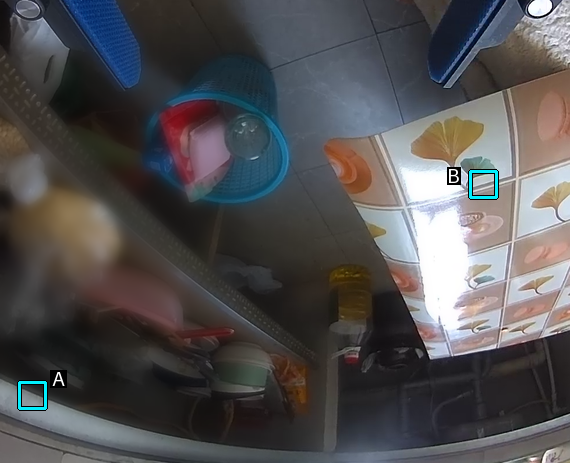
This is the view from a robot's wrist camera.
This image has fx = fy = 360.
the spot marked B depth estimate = 24.2 cm
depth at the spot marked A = 28.8 cm
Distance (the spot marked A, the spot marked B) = 47.8 cm
